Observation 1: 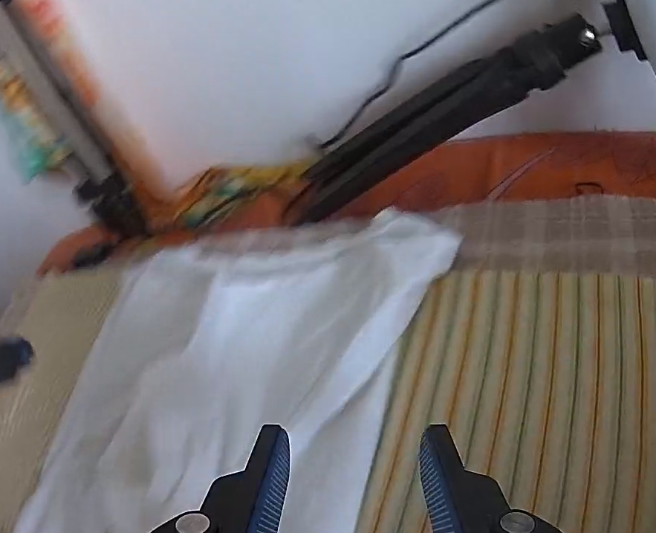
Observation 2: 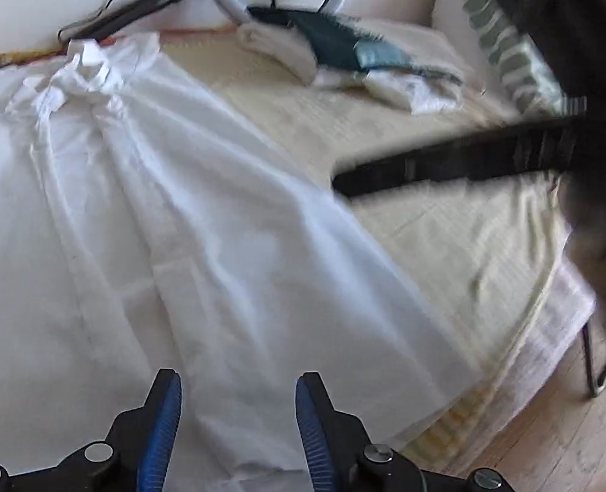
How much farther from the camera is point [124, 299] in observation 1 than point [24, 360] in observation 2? 0.180 meters
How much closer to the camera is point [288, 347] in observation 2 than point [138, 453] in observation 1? 0.025 meters
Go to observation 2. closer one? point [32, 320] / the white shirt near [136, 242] point [32, 320]
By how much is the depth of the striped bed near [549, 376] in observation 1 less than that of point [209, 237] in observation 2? 0.034 meters
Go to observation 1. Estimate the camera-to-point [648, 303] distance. 0.155 meters
